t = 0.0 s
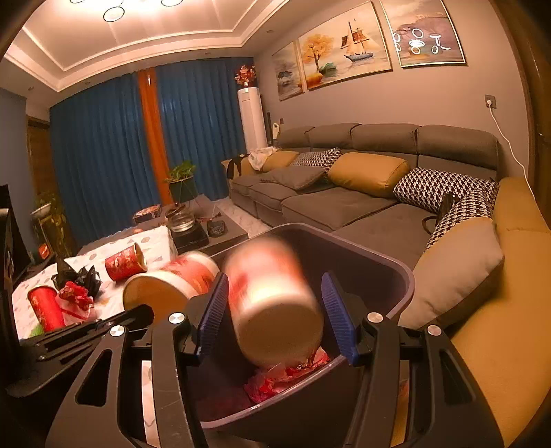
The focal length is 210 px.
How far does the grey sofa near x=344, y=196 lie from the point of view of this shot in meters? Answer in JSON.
{"estimate_m": 1.42}
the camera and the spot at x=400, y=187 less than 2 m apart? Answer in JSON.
{"estimate": true}
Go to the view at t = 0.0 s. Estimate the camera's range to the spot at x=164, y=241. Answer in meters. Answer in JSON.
{"estimate_m": 0.51}
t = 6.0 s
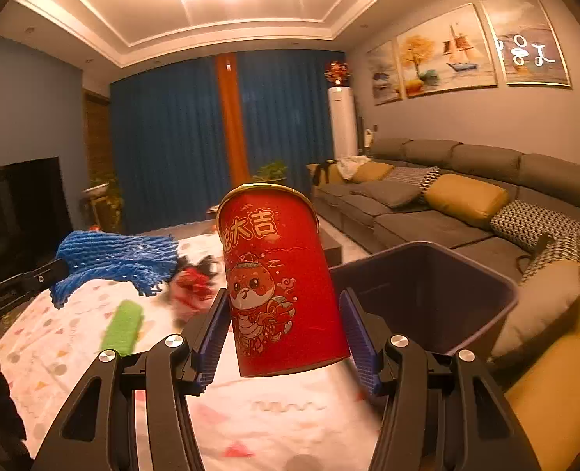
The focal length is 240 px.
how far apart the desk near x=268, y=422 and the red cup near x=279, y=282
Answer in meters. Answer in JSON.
{"estimate_m": 0.19}
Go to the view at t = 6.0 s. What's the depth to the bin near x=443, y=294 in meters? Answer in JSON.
{"estimate_m": 0.34}
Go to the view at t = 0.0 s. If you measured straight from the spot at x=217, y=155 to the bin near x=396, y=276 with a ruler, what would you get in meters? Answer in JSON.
{"estimate_m": 3.39}
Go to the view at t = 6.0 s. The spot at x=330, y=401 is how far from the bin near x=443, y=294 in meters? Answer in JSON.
{"estimate_m": 0.26}
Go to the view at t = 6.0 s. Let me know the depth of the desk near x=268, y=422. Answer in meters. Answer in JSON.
{"estimate_m": 0.18}
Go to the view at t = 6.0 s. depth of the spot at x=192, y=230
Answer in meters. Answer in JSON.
{"estimate_m": 2.95}
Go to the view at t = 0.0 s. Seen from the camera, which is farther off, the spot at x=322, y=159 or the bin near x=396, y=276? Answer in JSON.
{"estimate": "spot at x=322, y=159"}
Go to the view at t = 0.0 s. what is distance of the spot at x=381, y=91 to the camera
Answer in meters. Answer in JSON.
{"estimate_m": 1.43}
